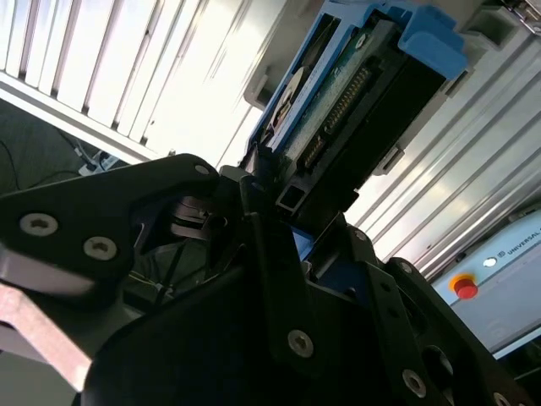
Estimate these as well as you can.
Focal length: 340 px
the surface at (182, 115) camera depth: 42.5 centimeters
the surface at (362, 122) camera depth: 10.7 centimeters
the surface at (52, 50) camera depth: 39.1 centimeters
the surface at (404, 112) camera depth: 10.4 centimeters
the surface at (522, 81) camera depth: 38.1 centimeters
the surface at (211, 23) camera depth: 36.8 centimeters
